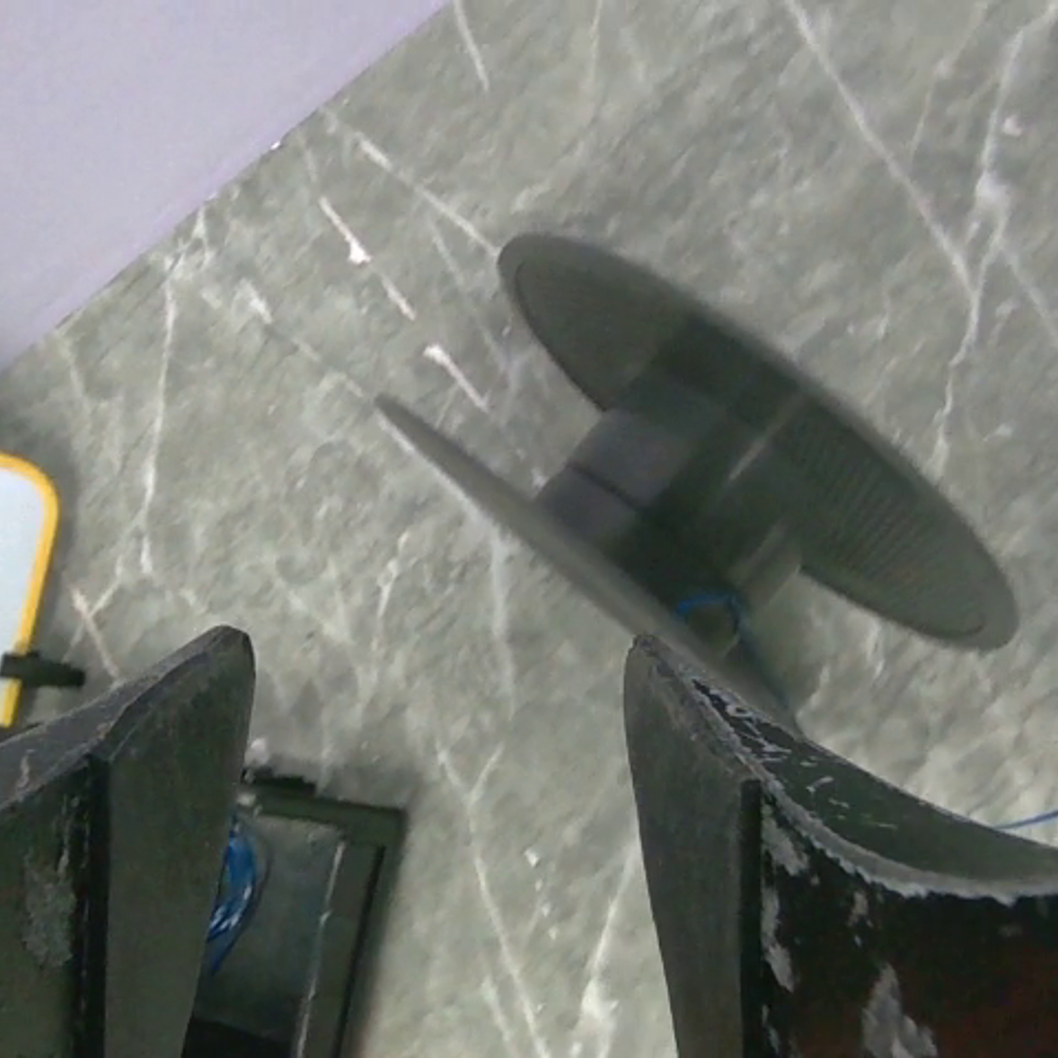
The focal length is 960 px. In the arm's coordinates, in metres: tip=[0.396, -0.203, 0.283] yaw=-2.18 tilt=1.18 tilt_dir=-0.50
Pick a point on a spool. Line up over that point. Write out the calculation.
Spool: at (732, 486)
Where the gripper would land: (618, 751)
Offset right in the picture ≈ 0.050 m
Offset up in the picture ≈ 0.072 m
Picture right, in the arm's axes = (cos(yaw), sin(yaw)) = (cos(-2.18), sin(-2.18)) = (-0.572, -0.820)
Picture up, in the arm's axes = (-sin(yaw), cos(yaw)) = (0.820, -0.572)
Move = offset right * picture right + offset up * picture up = 0.050 * (-0.572, -0.820) + 0.072 * (0.820, -0.572) = (0.030, -0.082) m
New position = tip + move = (0.396, -0.203) + (0.030, -0.082) = (0.426, -0.285) m
Length of the move = sqrt(0.030^2 + (-0.082)^2) = 0.087 m
Already lined up (within 0.02 m)? 0.087 >= 0.02, so no
